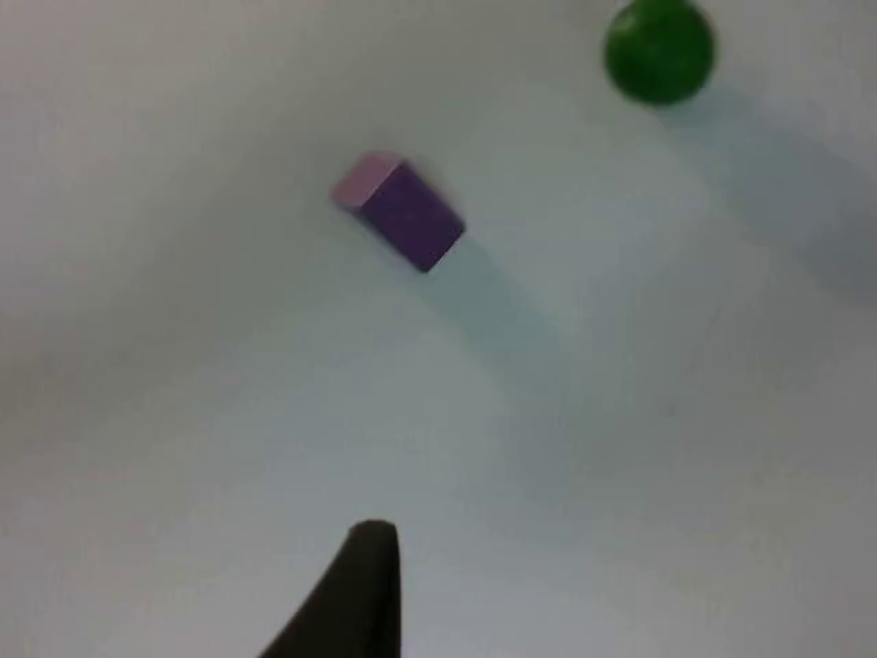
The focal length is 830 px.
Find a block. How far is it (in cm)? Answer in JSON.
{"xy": [399, 210], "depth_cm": 35.9}
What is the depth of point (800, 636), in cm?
30.9
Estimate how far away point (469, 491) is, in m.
0.341
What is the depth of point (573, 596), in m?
0.324
